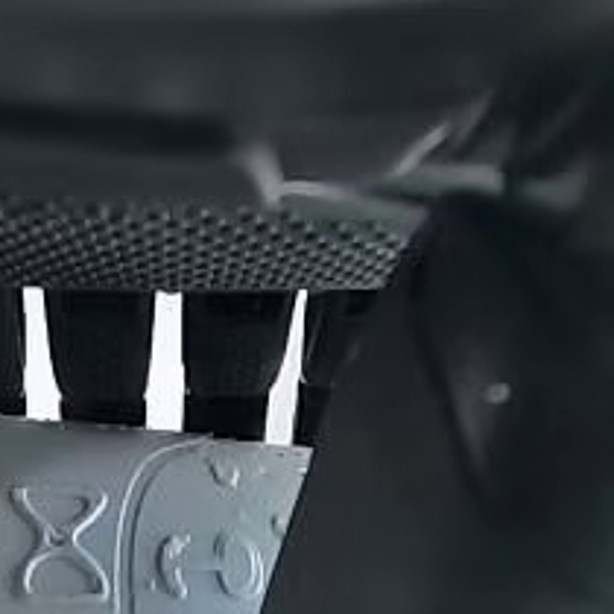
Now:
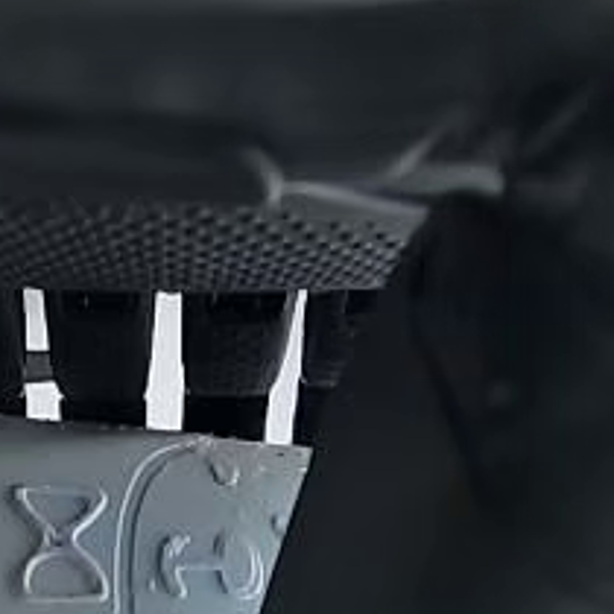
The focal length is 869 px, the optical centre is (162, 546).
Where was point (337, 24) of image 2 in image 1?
on the gripper
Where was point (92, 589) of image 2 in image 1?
moved
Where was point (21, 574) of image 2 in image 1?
moved
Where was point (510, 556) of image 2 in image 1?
on the gripper
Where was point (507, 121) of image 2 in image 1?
on the gripper
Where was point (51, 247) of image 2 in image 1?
on the gripper
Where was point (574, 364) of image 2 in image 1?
on the gripper
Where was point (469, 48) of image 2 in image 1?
on the gripper
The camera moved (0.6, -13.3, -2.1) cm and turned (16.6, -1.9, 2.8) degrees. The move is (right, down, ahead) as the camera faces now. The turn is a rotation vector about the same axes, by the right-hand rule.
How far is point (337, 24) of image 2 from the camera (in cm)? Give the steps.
Same point in image 1: it moves with the camera, so can't triangulate
Depth ≈ 4.2 cm
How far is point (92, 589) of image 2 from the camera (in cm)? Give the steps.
Same point in image 1: it moved, so can't triangulate
Depth ≈ 10.4 cm
